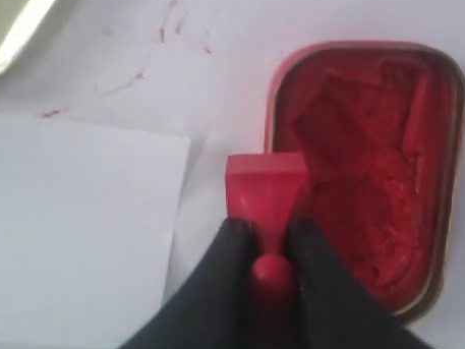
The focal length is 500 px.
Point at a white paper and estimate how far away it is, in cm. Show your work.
Position in the image: (57, 212)
Edge pixels: (47, 345), (64, 123)
Span in pixels = √((64 − 47)² + (345 − 123)²) = 223 px
True span ≈ 10.2 cm
Depth = focal length × true span / span in pixels = 500 × 10.2 / 223 = 22.9 cm
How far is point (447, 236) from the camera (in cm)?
23.3
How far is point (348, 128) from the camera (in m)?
0.219
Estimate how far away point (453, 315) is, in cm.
25.8
